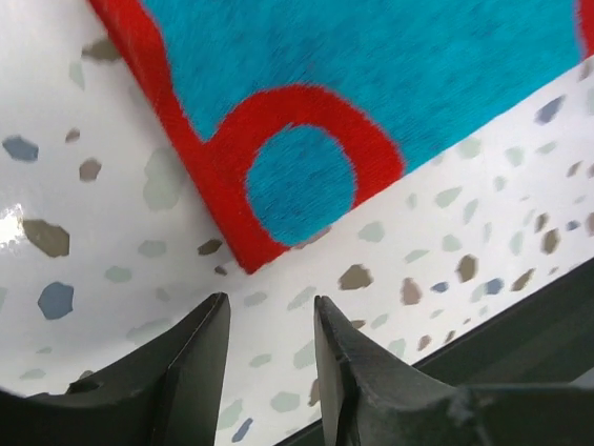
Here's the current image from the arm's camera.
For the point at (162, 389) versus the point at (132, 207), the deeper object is the point at (132, 207).
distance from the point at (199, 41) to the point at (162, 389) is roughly 10.5 cm
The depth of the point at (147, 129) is 14.5 cm.
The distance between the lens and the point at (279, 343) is 20.2 cm.
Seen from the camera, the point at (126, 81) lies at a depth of 13.7 cm.
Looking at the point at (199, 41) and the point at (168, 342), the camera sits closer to the point at (168, 342).
